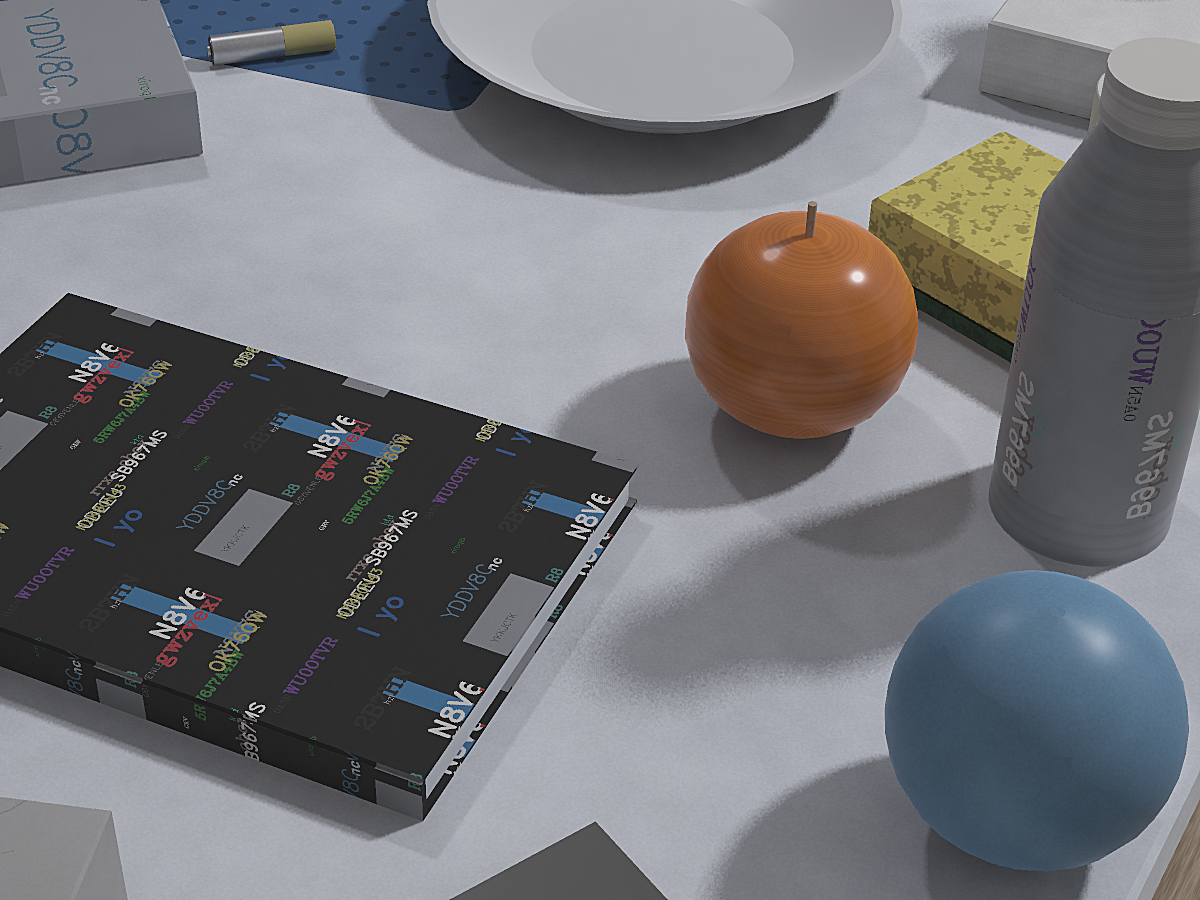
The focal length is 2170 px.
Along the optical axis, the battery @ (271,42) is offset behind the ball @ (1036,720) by 31.3cm.
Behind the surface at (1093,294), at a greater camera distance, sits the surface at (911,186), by 13.9cm.
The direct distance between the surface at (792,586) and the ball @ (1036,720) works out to 12.3cm.
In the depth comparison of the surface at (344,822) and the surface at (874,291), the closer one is the surface at (344,822).
